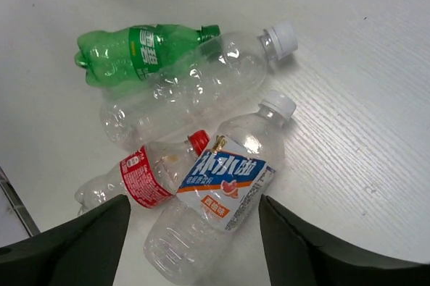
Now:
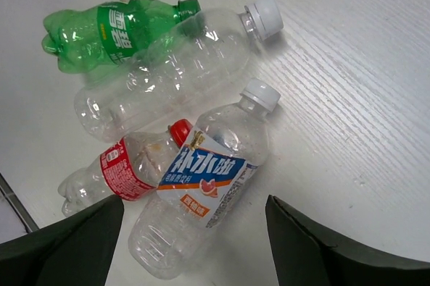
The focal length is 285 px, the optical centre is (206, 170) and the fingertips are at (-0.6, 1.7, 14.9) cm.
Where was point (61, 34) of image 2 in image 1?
[93, 51]
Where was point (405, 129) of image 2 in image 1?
[411, 141]
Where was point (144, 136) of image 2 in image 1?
[164, 145]
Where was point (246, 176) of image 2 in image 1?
[265, 179]
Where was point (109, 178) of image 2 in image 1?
[128, 182]
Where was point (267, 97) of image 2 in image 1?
[285, 106]
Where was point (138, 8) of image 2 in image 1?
[165, 31]
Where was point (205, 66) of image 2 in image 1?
[225, 81]
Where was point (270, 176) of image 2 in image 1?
[284, 185]
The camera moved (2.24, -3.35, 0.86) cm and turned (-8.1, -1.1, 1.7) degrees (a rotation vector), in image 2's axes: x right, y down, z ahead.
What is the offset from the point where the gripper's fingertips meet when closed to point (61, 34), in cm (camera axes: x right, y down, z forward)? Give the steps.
In image 1: (93, 51)
Lens distortion: small
Corrected for the turn = (93, 51) rotated by (8.1, 1.1, -1.7) degrees = (87, 5)
Disparity in y = 5 − 34 = -29 px
Pixels from centre = 5 − 170 = -165 px
Depth = (focal length × move down − pixels from centre × move ahead) ÷ disparity = (285 × (-3.35) − (-165) × 0.86) ÷ (-29) = (-954.75 − (-141.9)) ÷ (-29) = -812.85 ÷ (-29) = 28.0 cm
Right of the camera ≈ -14.4 cm
Down from the camera ≈ -13.6 cm
Offset = (right, down, depth) − fingertips = (-14.4, -13.6, 28.0) − (-0.6, 1.7, 14.9) = (-13.8, -15.3, 13.1) cm
Between the fingers? no
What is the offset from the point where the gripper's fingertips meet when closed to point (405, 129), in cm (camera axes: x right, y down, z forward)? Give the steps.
In image 1: (411, 141)
Lens distortion: small
Corrected for the turn = (411, 141) rotated by (8.1, 1.1, -1.7) degrees = (423, 92)
Disparity in y = 92 − 129 = -37 px
Pixels from centre = 92 − 170 = -78 px
Depth = (focal length × move down − pixels from centre × move ahead) ÷ disparity = (285 × (-3.35) − (-78) × 0.86) ÷ (-37) = (-954.75 − (-67.08)) ÷ (-37) = -887.67 ÷ (-37) = 24.0 cm
Right of the camera ≈ 17.1 cm
Down from the camera ≈ -3.4 cm
Offset = (right, down, depth) − fingertips = (17.1, -3.4, 24.0) − (-0.6, 1.7, 14.9) = (17.7, -5.1, 9.1) cm
Between the fingers? no
